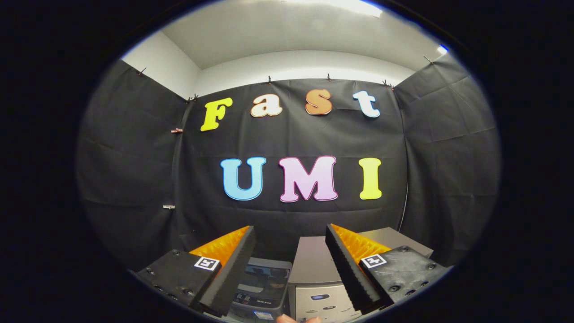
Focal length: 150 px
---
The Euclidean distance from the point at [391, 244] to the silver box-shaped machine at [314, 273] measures 10.8 in.
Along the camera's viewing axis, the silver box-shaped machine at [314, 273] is 10.3 in out.
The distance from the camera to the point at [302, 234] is 31.8 in.
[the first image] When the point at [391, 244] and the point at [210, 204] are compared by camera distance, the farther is the point at [210, 204].
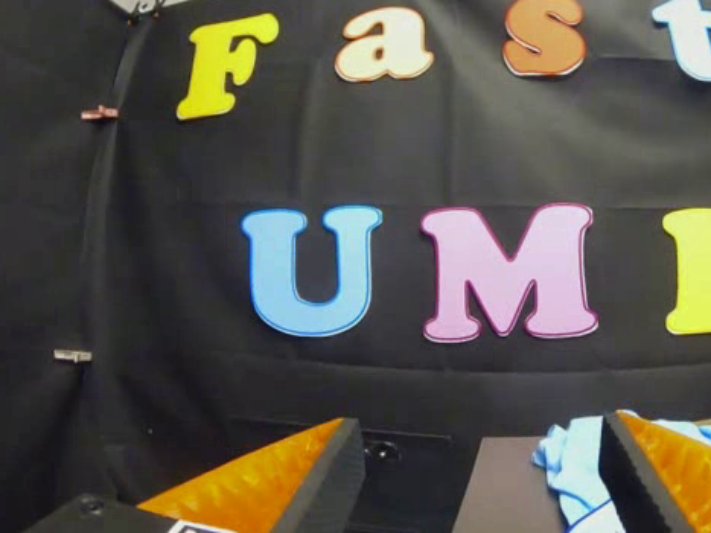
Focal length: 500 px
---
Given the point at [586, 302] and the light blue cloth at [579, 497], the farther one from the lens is the point at [586, 302].
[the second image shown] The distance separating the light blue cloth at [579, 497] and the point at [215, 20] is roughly 59.6 in.
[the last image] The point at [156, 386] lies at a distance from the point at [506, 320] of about 33.8 in.
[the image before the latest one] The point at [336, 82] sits 39.1 in from the camera.
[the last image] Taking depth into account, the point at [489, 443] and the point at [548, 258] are 19.2 in apart.
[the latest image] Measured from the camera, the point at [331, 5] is 45.7 in away.
